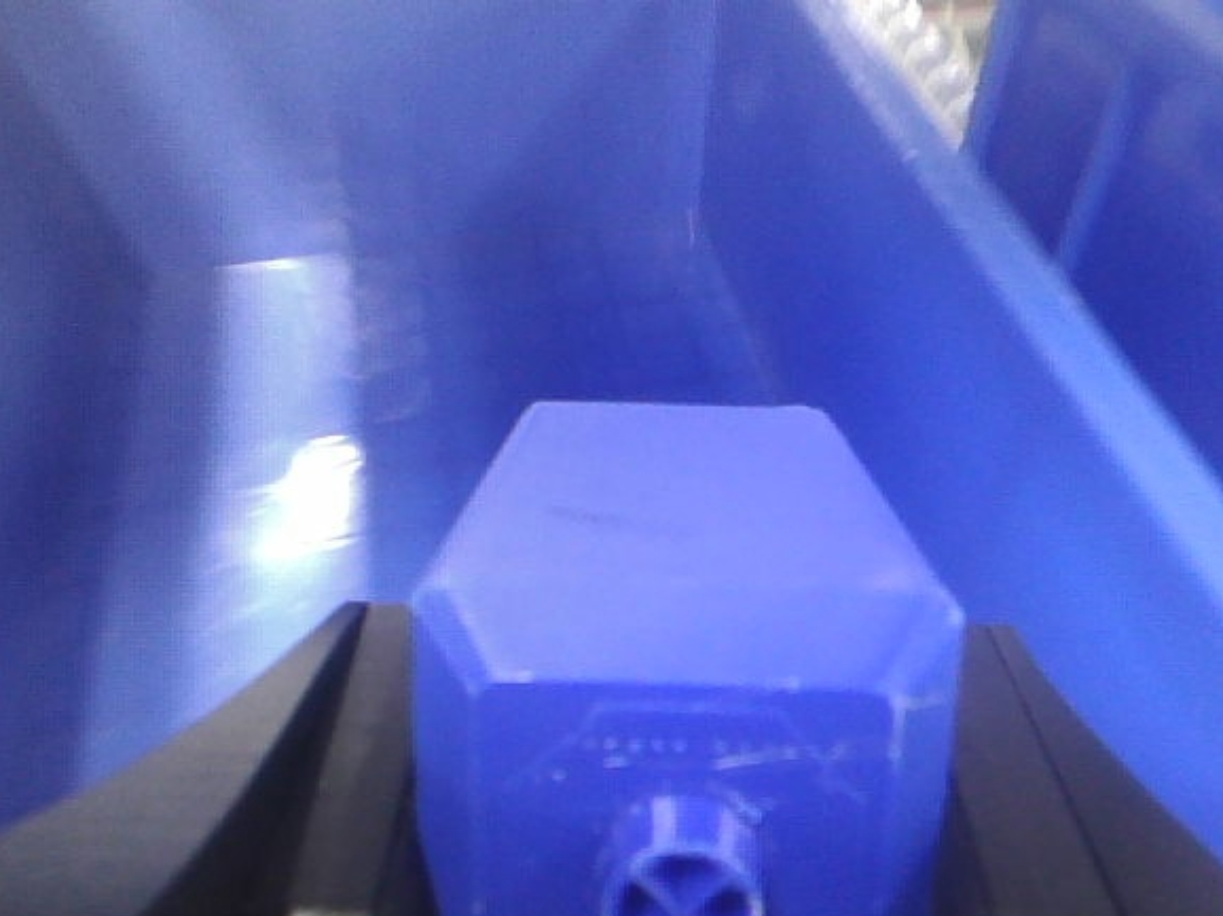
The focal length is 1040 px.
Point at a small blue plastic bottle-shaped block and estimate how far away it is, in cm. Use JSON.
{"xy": [692, 639], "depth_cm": 7.9}
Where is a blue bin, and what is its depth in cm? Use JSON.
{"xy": [316, 237], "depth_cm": 52.7}
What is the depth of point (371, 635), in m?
0.11
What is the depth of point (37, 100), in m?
0.45
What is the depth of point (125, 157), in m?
0.47
